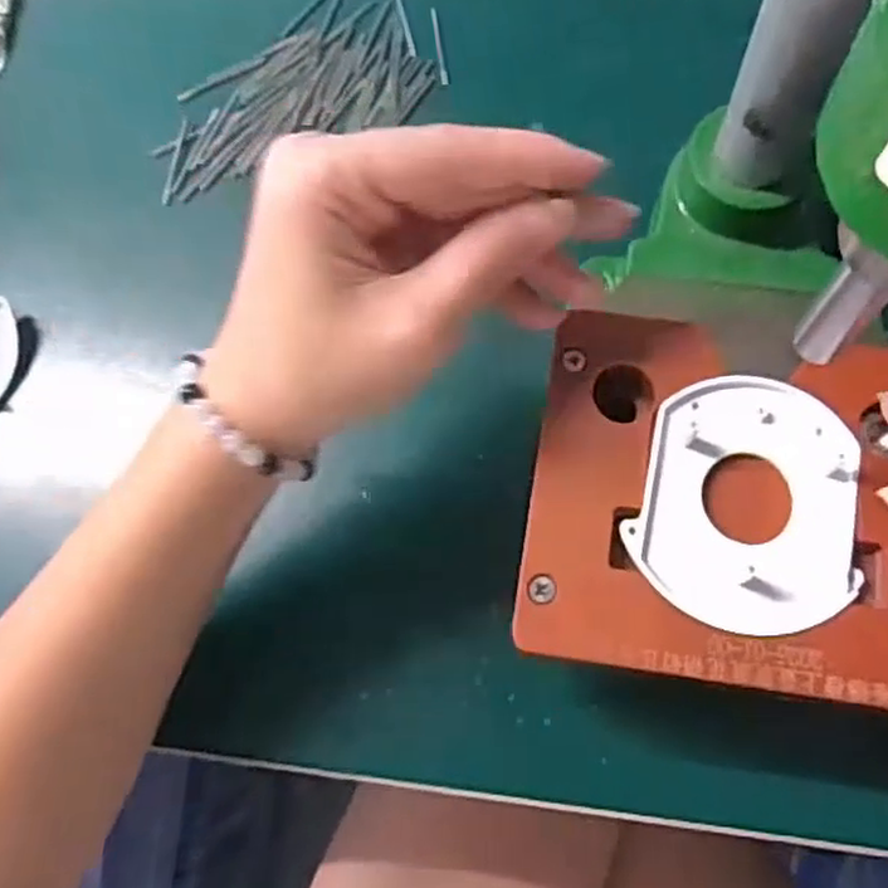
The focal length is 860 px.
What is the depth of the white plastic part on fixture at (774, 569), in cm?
23.4
